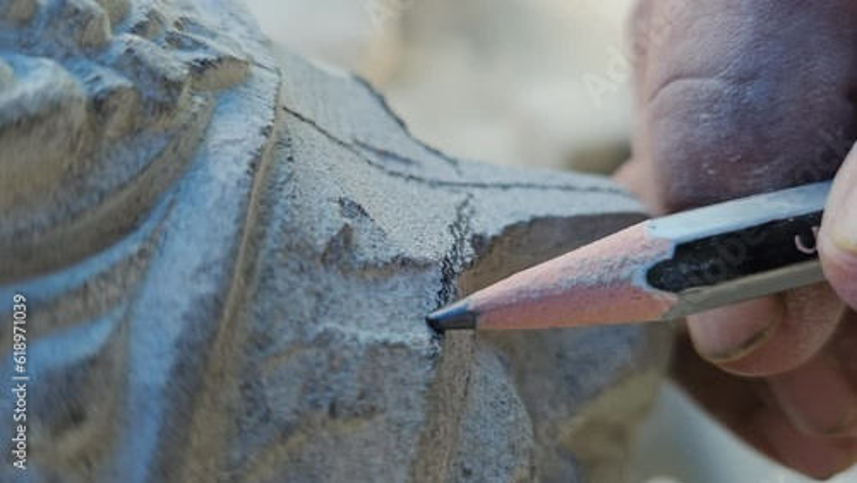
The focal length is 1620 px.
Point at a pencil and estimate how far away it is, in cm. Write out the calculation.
Position in the image: (660, 268)
Edge pixels: (431, 322), (818, 226)
Apparent span = √((818 - 431)² + (322 - 226)²) = 399 px
Actual span ≈ 3.2 cm
Depth = focal length × actual span / apparent span = 1620 × 3.2 / 399 = 13.0 cm
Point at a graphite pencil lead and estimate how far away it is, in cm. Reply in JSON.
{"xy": [453, 317], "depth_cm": 12.9}
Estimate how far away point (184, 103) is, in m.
0.127
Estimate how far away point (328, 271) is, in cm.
13.0
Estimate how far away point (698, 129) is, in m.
0.155
